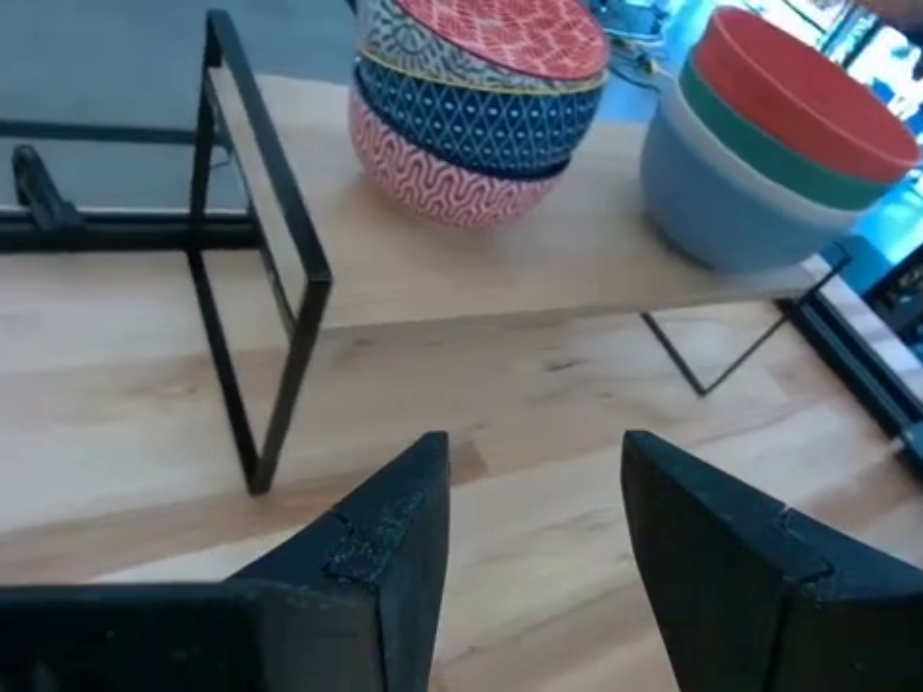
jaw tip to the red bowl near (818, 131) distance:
30 cm
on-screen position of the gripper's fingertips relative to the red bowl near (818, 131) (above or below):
below
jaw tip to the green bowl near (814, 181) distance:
31 cm
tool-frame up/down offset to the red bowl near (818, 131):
up: 5 cm
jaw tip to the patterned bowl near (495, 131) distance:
20 cm
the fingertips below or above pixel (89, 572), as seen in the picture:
above
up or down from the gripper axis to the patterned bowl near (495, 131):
up
